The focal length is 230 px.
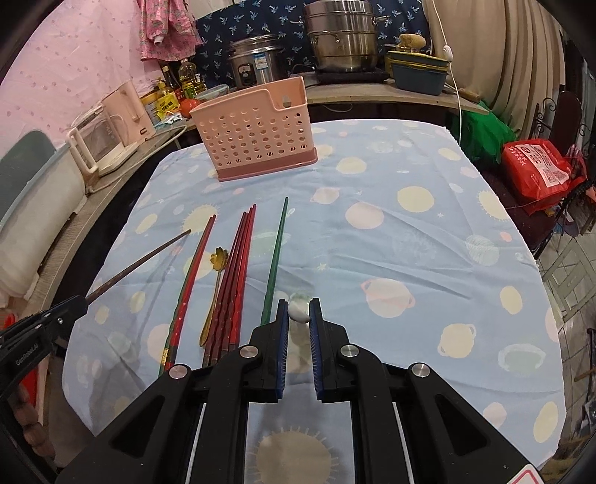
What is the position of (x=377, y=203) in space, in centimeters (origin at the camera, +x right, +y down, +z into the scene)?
(10.1, -6.1, 28.5)

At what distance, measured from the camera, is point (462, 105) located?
0.498 m

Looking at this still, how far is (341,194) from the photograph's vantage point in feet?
1.008

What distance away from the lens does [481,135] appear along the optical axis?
599 millimetres

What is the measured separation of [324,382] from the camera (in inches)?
2.43

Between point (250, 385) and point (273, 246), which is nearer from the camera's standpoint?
point (250, 385)

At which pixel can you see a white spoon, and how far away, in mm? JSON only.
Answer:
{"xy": [298, 311], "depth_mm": 124}

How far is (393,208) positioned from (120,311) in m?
0.403

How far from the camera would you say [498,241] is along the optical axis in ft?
0.693

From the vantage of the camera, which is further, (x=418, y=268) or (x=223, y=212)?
(x=223, y=212)

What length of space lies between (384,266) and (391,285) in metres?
0.023

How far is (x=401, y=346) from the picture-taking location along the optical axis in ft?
0.565

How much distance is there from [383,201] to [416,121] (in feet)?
1.174

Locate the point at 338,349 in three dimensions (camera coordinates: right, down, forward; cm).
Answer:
(1.3, 3.4, 7.5)

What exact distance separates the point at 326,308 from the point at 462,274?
0.490 feet

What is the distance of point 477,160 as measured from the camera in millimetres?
683

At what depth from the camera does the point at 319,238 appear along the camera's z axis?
26.6cm
